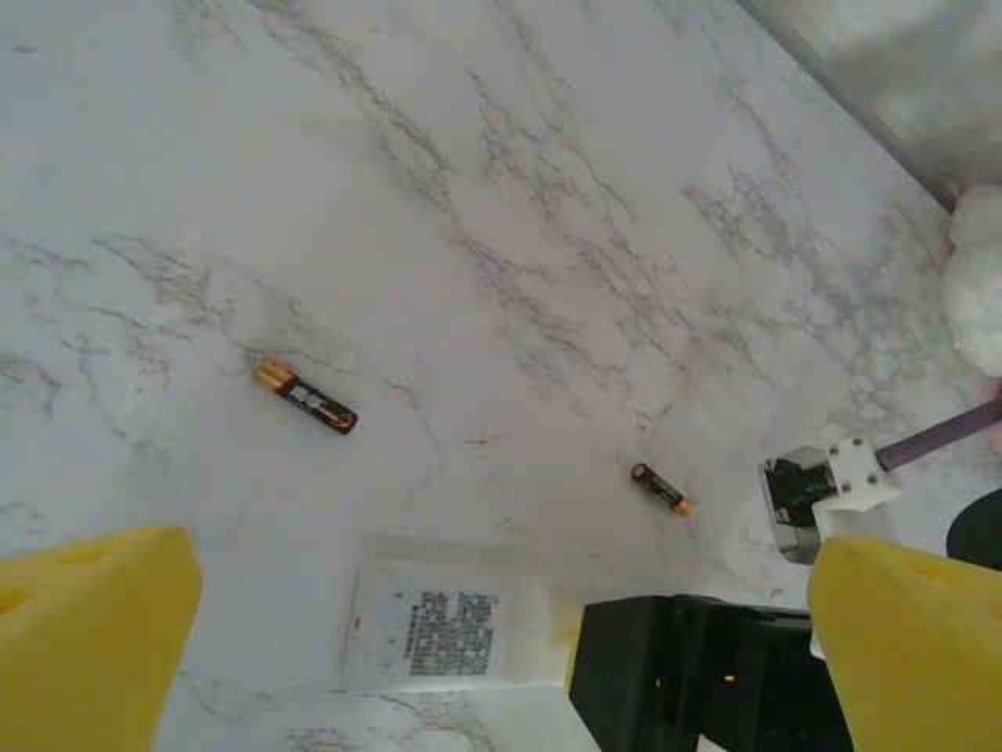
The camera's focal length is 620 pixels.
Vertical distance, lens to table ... 9.6 inches
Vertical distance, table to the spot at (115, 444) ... 0.0 inches
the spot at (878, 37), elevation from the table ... 1.5 inches
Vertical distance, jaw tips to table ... 6.4 inches
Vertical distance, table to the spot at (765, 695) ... 4.7 inches
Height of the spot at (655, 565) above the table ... 0.0 inches
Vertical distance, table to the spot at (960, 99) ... 2.1 inches
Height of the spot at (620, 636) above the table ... 2.7 inches
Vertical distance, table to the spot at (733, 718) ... 4.3 inches
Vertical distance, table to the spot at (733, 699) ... 4.3 inches
